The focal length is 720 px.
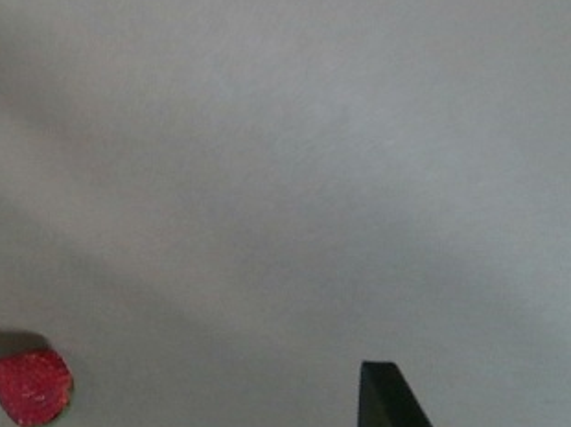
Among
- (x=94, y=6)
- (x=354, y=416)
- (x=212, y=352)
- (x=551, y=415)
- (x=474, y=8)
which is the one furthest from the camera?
(x=551, y=415)

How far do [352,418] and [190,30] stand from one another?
0.692 ft

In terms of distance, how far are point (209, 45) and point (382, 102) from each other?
8.2 centimetres

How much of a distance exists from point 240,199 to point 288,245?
3.3cm

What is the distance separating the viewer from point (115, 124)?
28.1 centimetres

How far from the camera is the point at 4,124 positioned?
0.267 meters

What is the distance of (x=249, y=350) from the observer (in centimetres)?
34.1

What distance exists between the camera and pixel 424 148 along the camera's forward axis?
330 millimetres

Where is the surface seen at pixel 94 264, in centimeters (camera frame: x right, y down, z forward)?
(-8.1, 2.2, 30.1)

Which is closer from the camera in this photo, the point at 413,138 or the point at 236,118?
the point at 236,118

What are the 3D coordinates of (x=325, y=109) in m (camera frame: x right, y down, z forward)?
(0.017, -0.045, 0.308)

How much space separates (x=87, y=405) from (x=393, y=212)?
0.164 m

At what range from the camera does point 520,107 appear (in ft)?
1.111

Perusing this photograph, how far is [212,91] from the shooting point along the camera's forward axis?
0.950 ft

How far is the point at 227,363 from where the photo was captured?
1.114 ft

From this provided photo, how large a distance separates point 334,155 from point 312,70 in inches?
1.57

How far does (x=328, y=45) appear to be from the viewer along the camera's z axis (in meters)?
0.298

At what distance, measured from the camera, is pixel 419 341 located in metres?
0.369

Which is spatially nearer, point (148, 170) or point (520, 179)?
point (148, 170)

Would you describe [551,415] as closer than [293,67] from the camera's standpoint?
No

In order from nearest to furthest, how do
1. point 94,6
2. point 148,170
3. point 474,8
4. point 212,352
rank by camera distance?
point 94,6 → point 148,170 → point 474,8 → point 212,352

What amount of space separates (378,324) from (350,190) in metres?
0.072

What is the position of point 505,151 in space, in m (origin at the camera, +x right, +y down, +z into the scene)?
(0.101, -0.030, 0.345)
